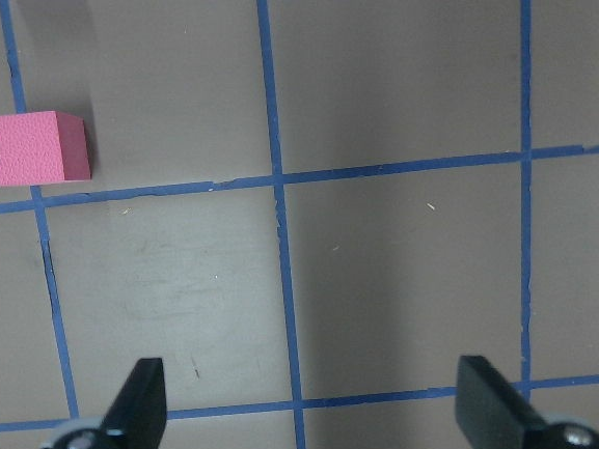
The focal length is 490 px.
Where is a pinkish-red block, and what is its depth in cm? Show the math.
Location: (37, 147)
Endpoints: (35, 112), (42, 184)
Size in the image = sqrt((42 - 35)^2 + (184 - 112)^2) = 72 px
Physical size ≈ 6.0 cm
Depth = focal length * physical size / size in the image = 490 * 6.0 / 72 = 40.8 cm
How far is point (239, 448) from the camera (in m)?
0.523
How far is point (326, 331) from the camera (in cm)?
49.9
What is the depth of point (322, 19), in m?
0.447
